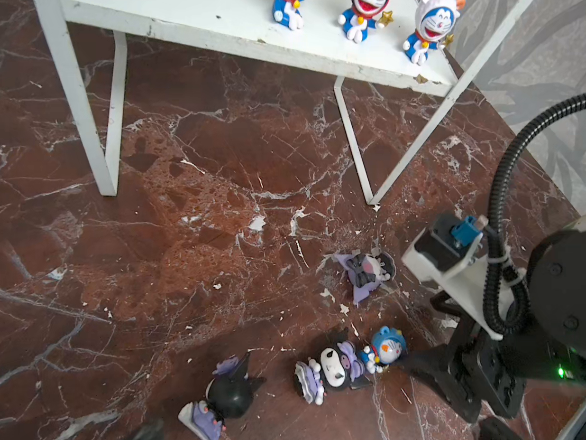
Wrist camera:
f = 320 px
Query: Hit the blue toy at x=388, y=345 sideways toward the nearest side edge of the frame. Which way is that, left or right? Format: JSON
Result: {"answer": "right"}
Query: With y pointing up, when moving the mouse from the purple toy at x=369, y=270 to the blue toy at x=388, y=345, is the vertical offset negative or positive? Format: JSON
Result: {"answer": "negative"}
